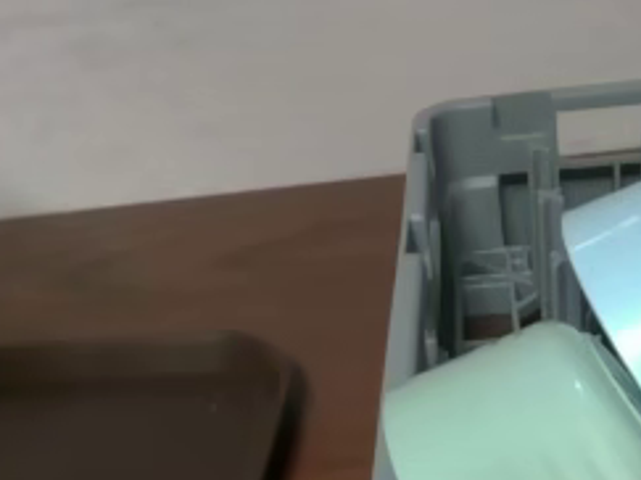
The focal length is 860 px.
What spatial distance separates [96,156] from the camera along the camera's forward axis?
0.640m

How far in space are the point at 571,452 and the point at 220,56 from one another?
47.5 centimetres

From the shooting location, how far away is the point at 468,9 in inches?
22.26

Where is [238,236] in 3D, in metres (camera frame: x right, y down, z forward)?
(-0.052, -0.002, 0.575)

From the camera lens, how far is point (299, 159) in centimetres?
62.4

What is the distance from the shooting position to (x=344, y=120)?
60.8 cm

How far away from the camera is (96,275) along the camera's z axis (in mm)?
557

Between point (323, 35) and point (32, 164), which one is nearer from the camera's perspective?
point (323, 35)

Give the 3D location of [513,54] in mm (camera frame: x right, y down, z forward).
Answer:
(131, -125, 575)

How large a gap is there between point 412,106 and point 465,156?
0.536 feet

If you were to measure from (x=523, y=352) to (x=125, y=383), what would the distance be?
283mm

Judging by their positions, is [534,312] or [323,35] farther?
[323,35]

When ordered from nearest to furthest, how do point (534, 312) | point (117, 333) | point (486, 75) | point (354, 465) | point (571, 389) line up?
point (571, 389) < point (354, 465) < point (534, 312) < point (117, 333) < point (486, 75)

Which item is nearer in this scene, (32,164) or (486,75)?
(486,75)

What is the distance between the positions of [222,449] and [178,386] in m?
0.059

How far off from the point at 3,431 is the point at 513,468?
31.5cm

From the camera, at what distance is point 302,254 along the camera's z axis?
0.537m

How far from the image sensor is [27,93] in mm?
624

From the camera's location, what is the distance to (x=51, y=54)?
0.610 meters

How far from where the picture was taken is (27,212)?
66.5 cm

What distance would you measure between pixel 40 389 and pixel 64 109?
0.249 metres

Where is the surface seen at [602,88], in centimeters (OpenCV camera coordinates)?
(14.3, -7.6, 42.6)

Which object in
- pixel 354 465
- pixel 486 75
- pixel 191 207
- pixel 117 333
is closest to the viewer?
pixel 354 465
